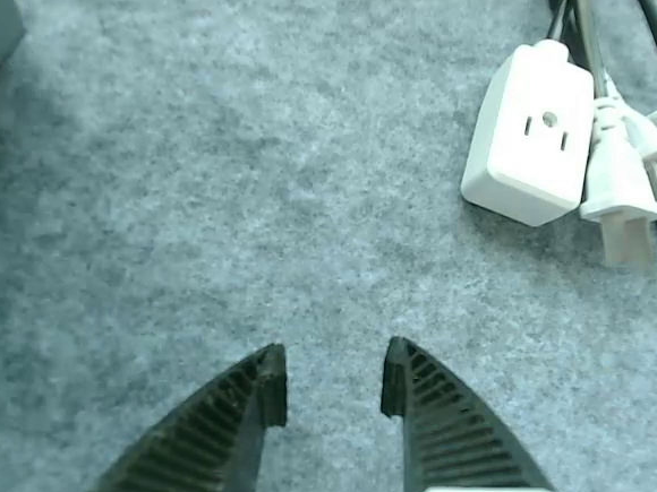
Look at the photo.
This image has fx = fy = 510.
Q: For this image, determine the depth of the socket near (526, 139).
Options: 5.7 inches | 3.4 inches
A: 5.7 inches
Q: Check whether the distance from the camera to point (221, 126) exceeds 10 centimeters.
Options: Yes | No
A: Yes
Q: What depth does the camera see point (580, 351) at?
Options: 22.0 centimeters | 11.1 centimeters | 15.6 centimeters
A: 15.6 centimeters
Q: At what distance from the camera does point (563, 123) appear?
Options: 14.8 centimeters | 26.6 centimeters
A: 14.8 centimeters
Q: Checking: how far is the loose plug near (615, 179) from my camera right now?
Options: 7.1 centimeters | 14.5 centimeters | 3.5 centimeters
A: 14.5 centimeters
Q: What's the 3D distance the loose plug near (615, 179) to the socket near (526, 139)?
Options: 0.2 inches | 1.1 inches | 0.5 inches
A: 1.1 inches
